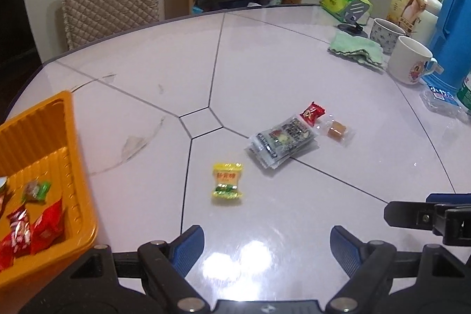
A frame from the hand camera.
The span of the dark flat packet at <287, 138> from edge to edge is 39 millimeters.
The range from the camera to the red candy at <312, 113> is 346 millimeters.
Comparing how far the yellow candy at <226, 183> and the table at <275, 61> are from the camera, the farther is the table.
